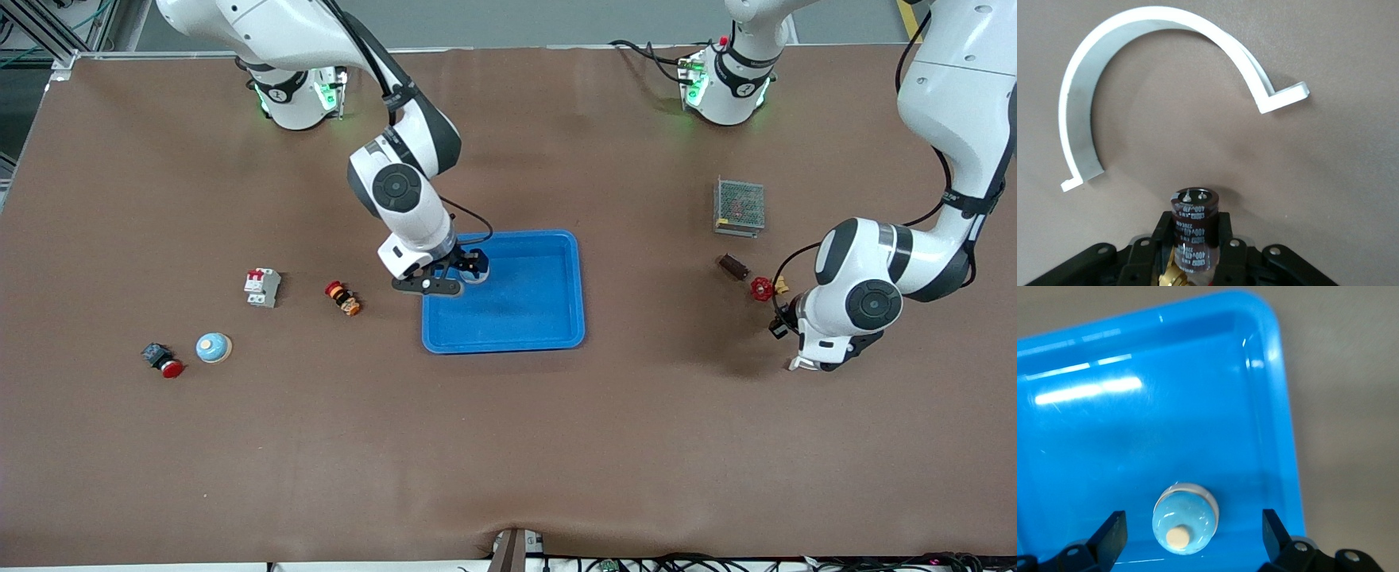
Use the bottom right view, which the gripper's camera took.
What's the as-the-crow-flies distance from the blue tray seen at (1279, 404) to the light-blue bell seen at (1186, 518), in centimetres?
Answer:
12.6 cm
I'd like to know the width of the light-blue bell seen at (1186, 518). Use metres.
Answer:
About 0.063 m, judging by the image.
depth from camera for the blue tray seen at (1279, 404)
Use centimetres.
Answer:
The blue tray seen at (1279, 404) sits about 18.3 cm away.
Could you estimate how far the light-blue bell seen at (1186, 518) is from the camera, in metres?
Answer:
Estimated at 0.203 m.
